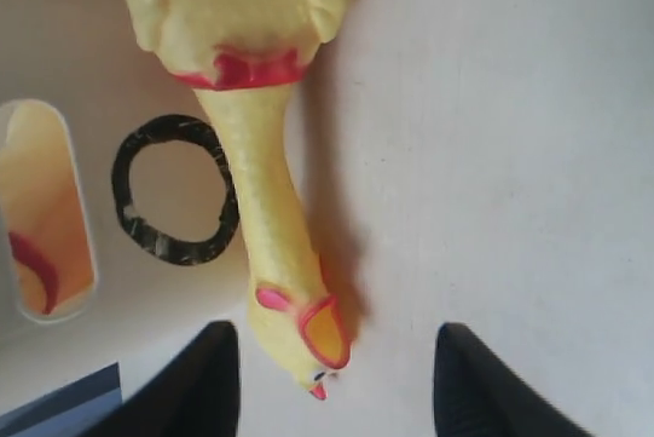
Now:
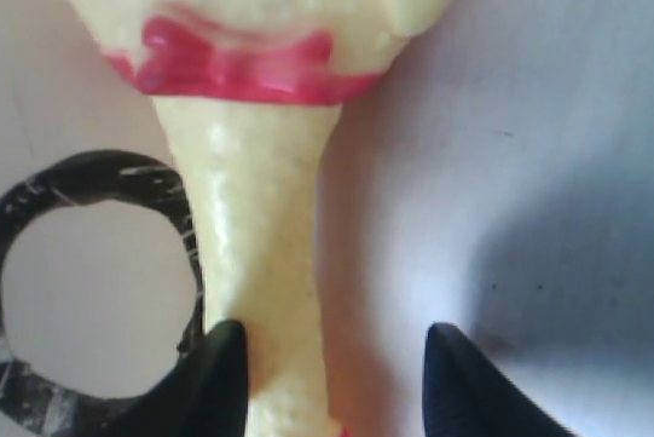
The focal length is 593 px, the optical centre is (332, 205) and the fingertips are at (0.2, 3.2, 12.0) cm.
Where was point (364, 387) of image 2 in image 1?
[323, 238]
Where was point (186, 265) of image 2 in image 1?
[218, 173]
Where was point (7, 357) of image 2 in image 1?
[135, 215]
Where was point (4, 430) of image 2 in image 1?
[136, 250]
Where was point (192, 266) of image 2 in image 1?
[222, 174]
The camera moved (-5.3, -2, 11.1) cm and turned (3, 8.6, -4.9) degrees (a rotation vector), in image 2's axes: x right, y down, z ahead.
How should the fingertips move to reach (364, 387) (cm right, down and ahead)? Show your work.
Match in image 1: (323, 238)
Lens distortion: small
With the camera's turn undone = (323, 238) rotated by (-3, -8.6, 4.9) degrees = (229, 265)
Disparity in x = 229 - 364 = -135 px
Pixels from centre = 229 - 332 = -103 px
Depth = (focal length * move right - pixels from centre * move ahead) / disparity = (593 * (-5.3) - (-103) * 11.1) / (-135) = (-3142.9 - (-1143.3)) / (-135) = -1999.6 / (-135) = 14.8 cm
Right of the camera = (x - centre x) * depth / focal length = (364 - 332) * 14.8 / 593 = 0.8 cm
Down from the camera = (y - centre y) * depth / focal length = (387 - 205) * 14.8 / 593 = 4.5 cm
Offset = (right, down, depth) - fingertips = (0.8, 4.5, 14.8) - (0.2, 3.2, 12.0) = (0.6, 1.3, 2.8) cm
Between the fingers? no
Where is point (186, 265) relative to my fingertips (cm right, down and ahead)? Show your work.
Match in image 1: (218, 173)
Lens distortion: small
With the camera's turn undone = (218, 173) rotated by (-3, -8.6, 4.9) degrees = (125, 190)
Disparity in y = 190 - 265 = -75 px
Pixels from centre = 190 - 205 = -15 px
Depth = (focal length * move down - pixels from centre * move ahead) / disparity = (593 * (-2) - (-15) * 11.1) / (-75) = (-1186 - (-166.5)) / (-75) = -1019.5 / (-75) = 13.6 cm
Right of the camera = (x - centre x) * depth / focal length = (186 - 332) * 13.6 / 593 = -3.3 cm
Down from the camera = (y - centre y) * depth / focal length = (265 - 205) * 13.6 / 593 = 1.4 cm
Offset = (right, down, depth) - fingertips = (-3.3, 1.4, 13.6) - (0.2, 3.2, 12.0) = (-3.5, -1.8, 1.6) cm
Between the fingers? no
